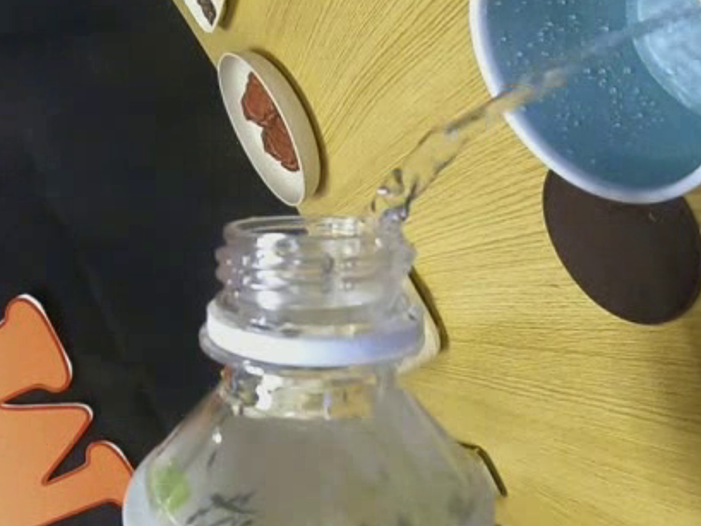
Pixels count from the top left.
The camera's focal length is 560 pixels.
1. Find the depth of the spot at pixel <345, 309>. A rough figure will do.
8 cm.
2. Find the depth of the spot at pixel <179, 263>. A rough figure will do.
71 cm.
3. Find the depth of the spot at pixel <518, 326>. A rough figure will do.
38 cm.
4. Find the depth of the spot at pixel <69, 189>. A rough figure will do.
70 cm.
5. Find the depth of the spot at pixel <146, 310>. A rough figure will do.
70 cm.
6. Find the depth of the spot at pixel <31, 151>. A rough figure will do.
69 cm.
